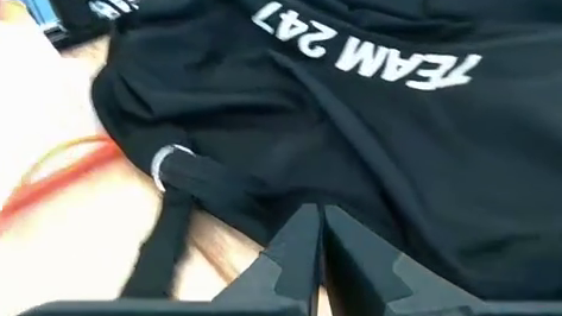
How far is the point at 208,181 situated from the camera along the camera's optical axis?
0.25m

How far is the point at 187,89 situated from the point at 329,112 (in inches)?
5.44

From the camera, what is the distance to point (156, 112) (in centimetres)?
30.9

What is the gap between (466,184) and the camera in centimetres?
19.2

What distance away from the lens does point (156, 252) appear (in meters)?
0.24

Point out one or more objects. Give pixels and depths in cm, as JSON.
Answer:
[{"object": "backpack", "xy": [384, 122], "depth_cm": 24.5}]

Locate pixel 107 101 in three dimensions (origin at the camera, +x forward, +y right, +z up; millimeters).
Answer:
(339, -152, 50)

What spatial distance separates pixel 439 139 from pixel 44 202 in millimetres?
298

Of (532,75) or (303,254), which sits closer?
(303,254)

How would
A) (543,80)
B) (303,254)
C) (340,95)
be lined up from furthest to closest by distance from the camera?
(340,95) → (543,80) → (303,254)

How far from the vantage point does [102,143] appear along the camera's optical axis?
0.36 meters

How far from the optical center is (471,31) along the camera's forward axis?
0.887 ft

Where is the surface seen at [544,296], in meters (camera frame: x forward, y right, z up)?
(0.161, 0.113, -0.059)

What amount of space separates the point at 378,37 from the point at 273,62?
8.9 centimetres

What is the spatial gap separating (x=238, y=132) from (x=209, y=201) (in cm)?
6.8

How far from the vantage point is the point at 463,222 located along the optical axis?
17.9cm

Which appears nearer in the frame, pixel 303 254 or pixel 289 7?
pixel 303 254

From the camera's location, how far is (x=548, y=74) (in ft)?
0.66
